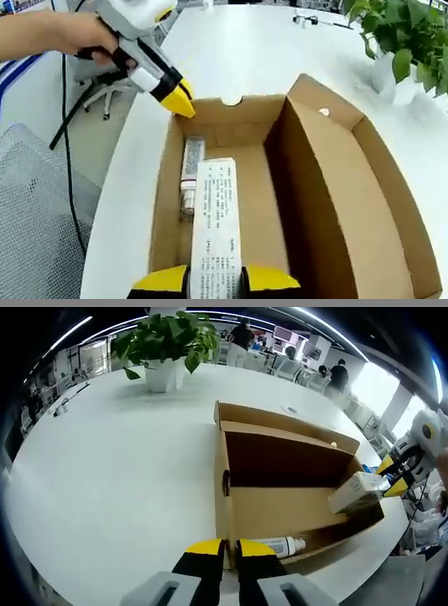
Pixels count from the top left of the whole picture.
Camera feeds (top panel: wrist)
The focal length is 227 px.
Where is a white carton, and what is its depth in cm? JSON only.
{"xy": [215, 237], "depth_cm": 12.3}
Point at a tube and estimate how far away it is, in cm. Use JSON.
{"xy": [190, 171], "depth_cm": 28.3}
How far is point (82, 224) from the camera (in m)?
0.27
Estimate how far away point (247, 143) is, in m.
0.34
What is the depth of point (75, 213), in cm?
26.6
